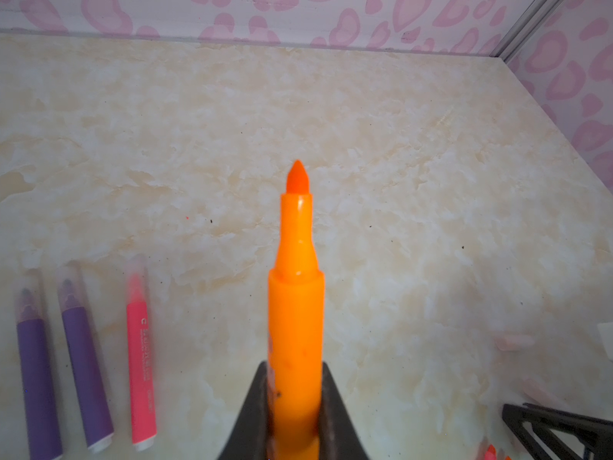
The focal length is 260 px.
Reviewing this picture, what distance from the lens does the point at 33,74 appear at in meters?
0.28

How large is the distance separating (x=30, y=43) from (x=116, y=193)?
24.6 centimetres

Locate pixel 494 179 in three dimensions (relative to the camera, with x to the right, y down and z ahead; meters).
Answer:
(0.288, -0.073, 0.415)

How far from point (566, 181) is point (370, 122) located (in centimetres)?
35.2

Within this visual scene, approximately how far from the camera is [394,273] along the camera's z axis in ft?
0.98

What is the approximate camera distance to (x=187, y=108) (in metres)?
0.32

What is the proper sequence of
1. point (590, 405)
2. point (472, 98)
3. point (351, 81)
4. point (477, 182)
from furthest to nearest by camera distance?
point (472, 98), point (351, 81), point (477, 182), point (590, 405)

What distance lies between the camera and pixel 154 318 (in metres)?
0.22

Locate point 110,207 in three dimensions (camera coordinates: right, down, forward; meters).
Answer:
(-0.196, -0.021, 0.245)

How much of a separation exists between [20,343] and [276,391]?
234 millimetres

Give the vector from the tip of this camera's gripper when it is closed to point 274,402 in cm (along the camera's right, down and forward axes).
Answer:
(-0.2, -1.0, -3.0)

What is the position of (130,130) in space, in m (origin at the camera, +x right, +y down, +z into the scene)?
(-0.206, -0.108, 0.287)

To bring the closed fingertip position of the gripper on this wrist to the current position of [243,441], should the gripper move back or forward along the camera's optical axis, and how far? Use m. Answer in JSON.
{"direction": "back", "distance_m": 0.040}

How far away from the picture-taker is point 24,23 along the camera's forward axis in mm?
321

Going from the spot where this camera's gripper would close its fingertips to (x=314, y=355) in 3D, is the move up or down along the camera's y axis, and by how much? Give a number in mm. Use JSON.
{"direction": "up", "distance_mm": 22}

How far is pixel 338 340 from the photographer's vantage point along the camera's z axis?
250 millimetres

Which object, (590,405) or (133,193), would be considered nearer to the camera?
(133,193)

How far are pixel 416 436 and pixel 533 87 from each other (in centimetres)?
72.2

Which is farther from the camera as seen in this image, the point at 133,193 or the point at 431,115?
the point at 431,115

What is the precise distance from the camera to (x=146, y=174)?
269 millimetres

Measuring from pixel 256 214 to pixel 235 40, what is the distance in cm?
32.0

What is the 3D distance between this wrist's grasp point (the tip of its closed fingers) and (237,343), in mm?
149

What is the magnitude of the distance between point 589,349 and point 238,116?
1.648ft

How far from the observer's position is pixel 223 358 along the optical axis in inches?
8.57

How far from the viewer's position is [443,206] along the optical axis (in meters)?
0.36

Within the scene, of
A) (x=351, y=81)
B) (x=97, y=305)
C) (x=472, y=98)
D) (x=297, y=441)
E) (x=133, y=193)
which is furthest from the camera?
(x=472, y=98)

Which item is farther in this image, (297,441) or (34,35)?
(34,35)
